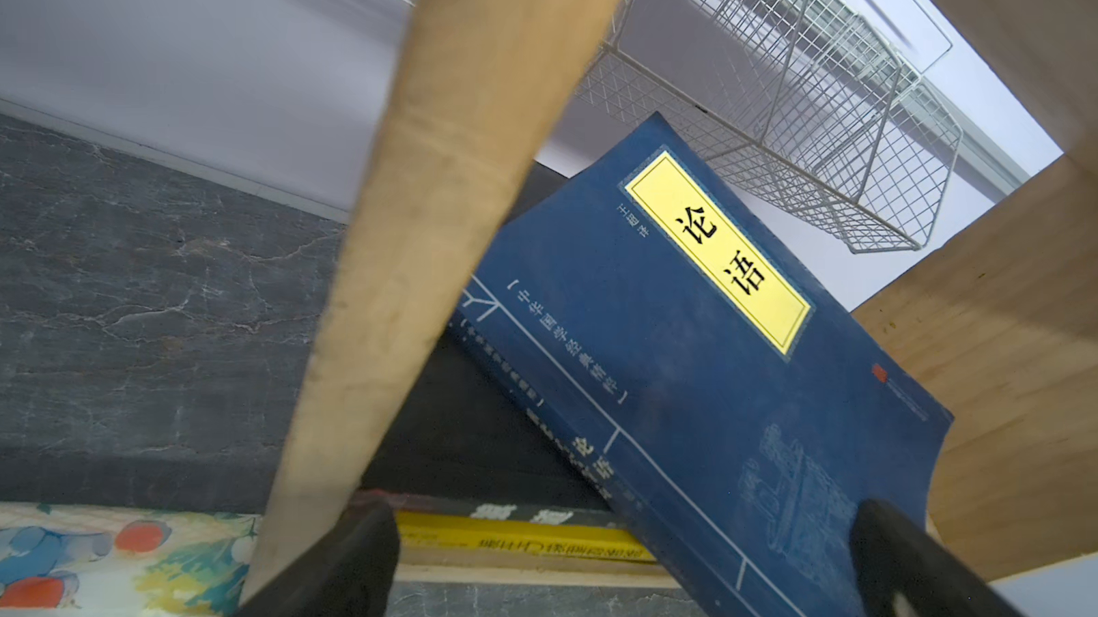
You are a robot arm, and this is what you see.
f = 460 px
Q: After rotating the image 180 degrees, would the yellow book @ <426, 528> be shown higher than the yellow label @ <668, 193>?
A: yes
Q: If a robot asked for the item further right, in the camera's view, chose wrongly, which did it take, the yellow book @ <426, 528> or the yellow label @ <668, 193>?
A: the yellow book
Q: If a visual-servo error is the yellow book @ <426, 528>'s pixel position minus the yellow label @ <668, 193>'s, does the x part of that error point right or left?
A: left
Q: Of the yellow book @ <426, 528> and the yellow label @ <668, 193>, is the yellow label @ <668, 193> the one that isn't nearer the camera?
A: yes
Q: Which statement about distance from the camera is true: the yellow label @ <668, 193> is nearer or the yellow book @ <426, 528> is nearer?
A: the yellow book is nearer
